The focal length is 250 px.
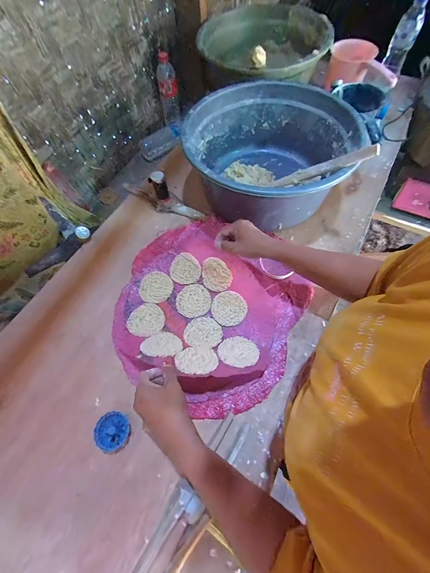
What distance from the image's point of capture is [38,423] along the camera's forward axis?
48.6 centimetres

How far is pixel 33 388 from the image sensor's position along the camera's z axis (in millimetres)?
522

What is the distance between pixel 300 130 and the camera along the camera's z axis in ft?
2.367

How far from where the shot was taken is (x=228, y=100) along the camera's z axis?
2.268 feet

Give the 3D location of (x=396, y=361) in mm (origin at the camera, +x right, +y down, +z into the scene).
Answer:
(174, 72, 239)

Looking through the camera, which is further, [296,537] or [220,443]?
[220,443]

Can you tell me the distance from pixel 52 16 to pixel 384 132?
3.115ft

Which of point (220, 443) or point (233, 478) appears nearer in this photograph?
point (233, 478)

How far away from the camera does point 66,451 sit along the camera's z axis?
1.489 feet

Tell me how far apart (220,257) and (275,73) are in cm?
57.9

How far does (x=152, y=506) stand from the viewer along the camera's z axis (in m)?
0.414

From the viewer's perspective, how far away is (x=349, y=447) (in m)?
0.226

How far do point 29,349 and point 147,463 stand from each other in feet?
1.194

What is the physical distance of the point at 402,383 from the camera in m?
0.221

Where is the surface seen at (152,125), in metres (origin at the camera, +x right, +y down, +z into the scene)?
(-0.245, -0.627, 0.970)

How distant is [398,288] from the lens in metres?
0.302

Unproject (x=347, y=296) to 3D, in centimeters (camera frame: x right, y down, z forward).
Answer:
(26.3, 2.0, 49.3)

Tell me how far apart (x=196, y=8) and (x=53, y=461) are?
4.483 ft

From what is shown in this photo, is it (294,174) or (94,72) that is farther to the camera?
(94,72)

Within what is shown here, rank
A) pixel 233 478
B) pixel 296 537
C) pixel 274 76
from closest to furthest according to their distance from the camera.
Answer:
pixel 296 537, pixel 233 478, pixel 274 76

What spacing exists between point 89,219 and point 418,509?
897 mm

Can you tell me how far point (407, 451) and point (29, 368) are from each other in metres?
0.656

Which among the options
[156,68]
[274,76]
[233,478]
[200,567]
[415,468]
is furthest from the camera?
[156,68]
